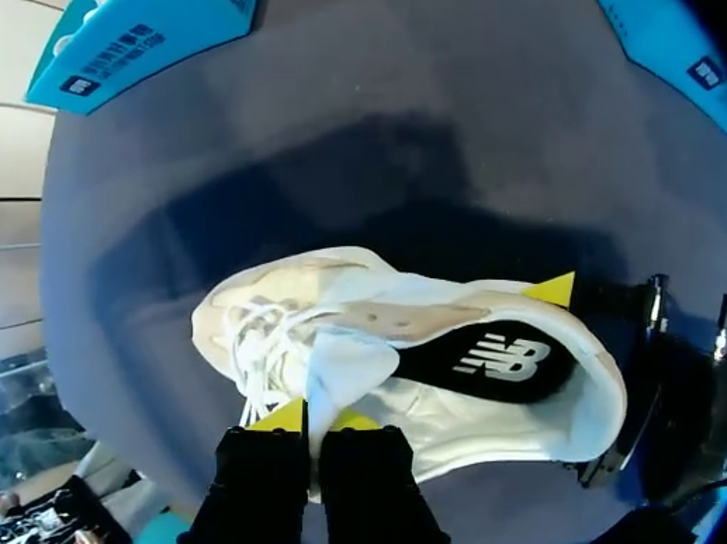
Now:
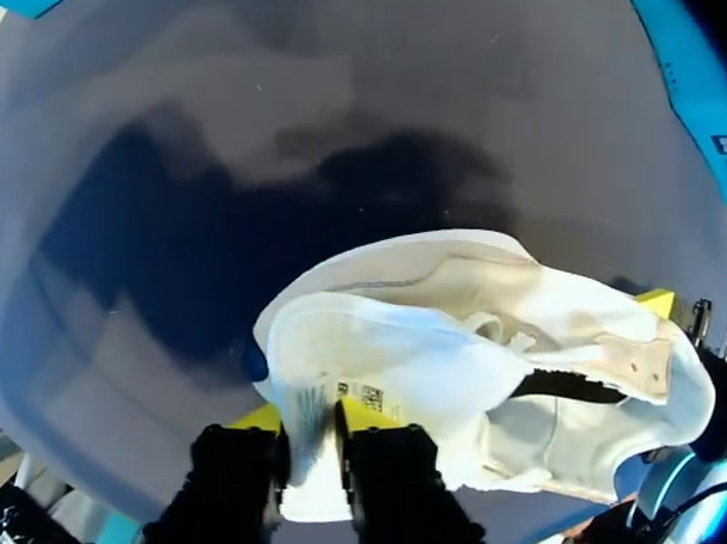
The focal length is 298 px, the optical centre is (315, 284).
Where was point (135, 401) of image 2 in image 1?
[163, 373]
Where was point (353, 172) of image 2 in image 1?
[259, 223]
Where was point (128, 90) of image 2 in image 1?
[151, 183]
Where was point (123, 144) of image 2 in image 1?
[152, 216]
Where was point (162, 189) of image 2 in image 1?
[172, 242]
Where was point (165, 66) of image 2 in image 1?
[167, 168]
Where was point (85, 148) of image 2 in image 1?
[132, 217]
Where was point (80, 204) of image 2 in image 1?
[133, 251]
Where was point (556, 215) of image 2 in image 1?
[423, 222]
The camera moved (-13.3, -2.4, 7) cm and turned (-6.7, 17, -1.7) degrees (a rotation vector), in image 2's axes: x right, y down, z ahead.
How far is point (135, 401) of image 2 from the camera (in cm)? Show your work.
In image 1: (163, 373)
Lens distortion: too large to triangulate
Depth by eye: about 18.9 cm
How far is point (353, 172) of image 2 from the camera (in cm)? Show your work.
In image 1: (259, 223)
Lens distortion: too large to triangulate
Depth by eye: about 14.3 cm
